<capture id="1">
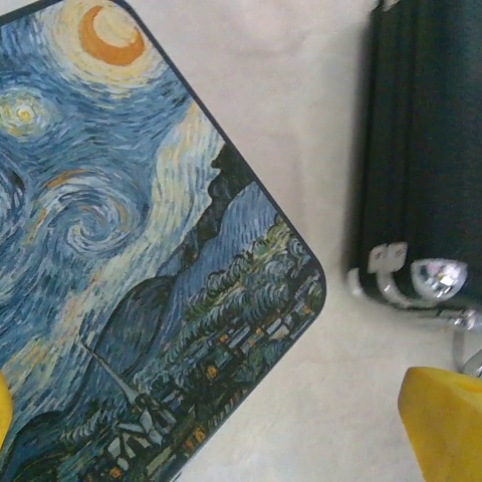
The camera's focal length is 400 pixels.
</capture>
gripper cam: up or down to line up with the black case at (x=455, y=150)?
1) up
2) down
1)

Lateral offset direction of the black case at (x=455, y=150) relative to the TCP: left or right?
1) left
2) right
2)

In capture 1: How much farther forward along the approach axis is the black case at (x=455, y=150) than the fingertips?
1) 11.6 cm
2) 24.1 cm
1)

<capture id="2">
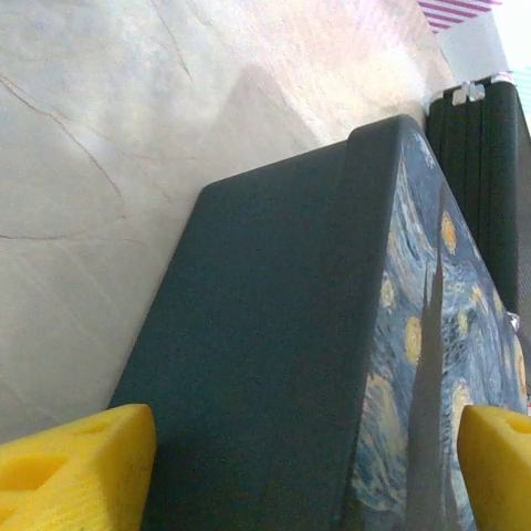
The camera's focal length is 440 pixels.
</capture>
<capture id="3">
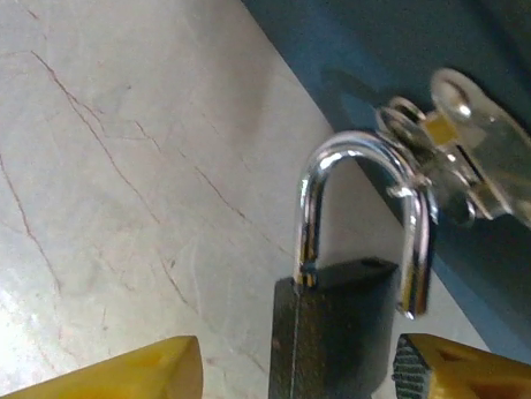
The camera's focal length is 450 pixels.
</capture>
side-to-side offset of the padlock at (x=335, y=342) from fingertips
0.7 cm to the right

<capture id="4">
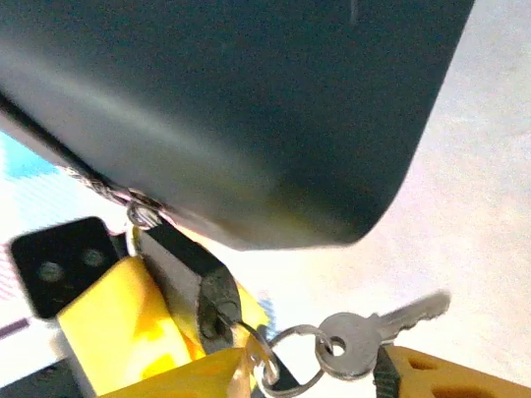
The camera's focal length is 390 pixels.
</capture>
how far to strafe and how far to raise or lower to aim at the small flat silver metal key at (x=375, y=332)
1.6 cm to the right, 0.4 cm up

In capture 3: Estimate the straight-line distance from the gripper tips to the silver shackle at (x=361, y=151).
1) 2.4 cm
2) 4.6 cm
2)

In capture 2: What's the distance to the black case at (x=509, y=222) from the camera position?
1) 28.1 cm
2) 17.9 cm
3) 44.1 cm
1)

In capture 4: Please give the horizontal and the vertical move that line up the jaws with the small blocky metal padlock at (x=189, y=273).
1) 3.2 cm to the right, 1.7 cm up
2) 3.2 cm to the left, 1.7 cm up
2)

